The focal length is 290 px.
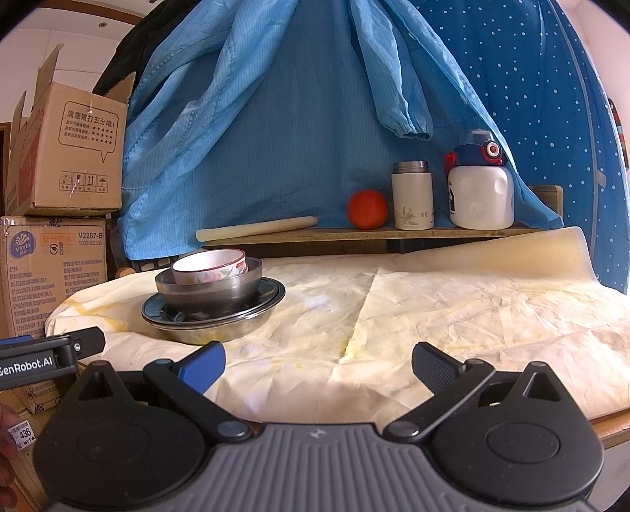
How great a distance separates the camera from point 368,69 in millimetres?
382

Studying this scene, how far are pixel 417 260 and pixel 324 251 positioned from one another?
0.548ft

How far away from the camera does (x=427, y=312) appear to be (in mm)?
284

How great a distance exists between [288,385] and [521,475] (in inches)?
6.02

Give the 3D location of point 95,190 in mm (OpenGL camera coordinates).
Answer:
(-344, 125, -337)

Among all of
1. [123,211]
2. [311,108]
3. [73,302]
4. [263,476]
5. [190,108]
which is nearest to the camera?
[263,476]

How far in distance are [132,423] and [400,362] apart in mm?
187

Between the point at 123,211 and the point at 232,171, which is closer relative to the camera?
the point at 123,211

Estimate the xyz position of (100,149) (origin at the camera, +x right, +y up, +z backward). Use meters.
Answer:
(-0.345, 0.193, -0.333)

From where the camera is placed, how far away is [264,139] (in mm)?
535

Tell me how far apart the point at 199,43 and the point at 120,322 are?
47.7cm

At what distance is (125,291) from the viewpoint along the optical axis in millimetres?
387

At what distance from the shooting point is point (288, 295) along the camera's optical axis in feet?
1.25

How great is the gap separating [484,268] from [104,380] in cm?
46.0

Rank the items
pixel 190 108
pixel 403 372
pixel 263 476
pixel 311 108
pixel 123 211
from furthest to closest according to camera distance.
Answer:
pixel 311 108 → pixel 123 211 → pixel 190 108 → pixel 403 372 → pixel 263 476

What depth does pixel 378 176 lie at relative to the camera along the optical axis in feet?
1.58

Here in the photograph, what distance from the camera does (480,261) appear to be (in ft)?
1.32

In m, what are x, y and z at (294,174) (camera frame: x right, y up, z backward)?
(-0.049, 0.193, -0.551)

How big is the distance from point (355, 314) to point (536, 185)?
0.47 m

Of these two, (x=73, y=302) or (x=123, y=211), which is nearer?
(x=73, y=302)

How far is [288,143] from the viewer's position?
0.54m

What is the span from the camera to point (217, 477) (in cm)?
4.0

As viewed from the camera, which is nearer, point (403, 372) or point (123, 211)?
point (403, 372)
